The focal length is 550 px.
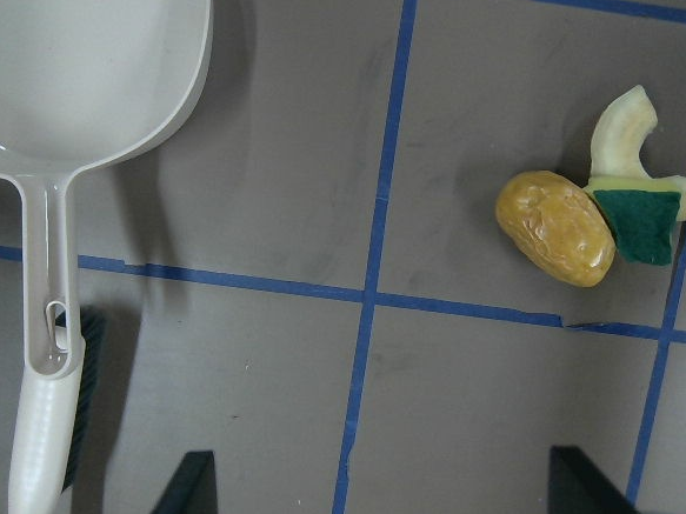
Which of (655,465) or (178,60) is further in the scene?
(655,465)

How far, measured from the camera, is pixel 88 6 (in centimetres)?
39.4

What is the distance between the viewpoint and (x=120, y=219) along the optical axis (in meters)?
0.412

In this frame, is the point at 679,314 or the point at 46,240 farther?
the point at 679,314

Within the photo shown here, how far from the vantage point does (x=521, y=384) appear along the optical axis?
0.432 meters

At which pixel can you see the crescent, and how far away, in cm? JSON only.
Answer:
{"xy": [619, 129], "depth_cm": 38.5}

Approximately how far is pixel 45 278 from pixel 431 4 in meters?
0.324

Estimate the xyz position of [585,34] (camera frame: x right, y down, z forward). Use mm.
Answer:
(179, -164, 406)

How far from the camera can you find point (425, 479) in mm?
438

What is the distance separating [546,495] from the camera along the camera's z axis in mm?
441

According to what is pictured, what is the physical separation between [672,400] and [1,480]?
0.541 meters

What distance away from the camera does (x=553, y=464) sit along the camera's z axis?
0.142 meters

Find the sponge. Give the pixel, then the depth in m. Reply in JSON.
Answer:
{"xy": [641, 219], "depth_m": 0.366}

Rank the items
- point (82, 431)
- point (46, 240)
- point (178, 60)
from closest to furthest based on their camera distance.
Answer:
point (46, 240)
point (178, 60)
point (82, 431)

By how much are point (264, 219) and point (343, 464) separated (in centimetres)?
20.5

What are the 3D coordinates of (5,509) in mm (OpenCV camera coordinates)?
(-272, 204, 432)

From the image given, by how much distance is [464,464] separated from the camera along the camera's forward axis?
0.437 m

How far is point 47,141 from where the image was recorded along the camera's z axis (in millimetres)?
404

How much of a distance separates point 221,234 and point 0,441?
243 mm
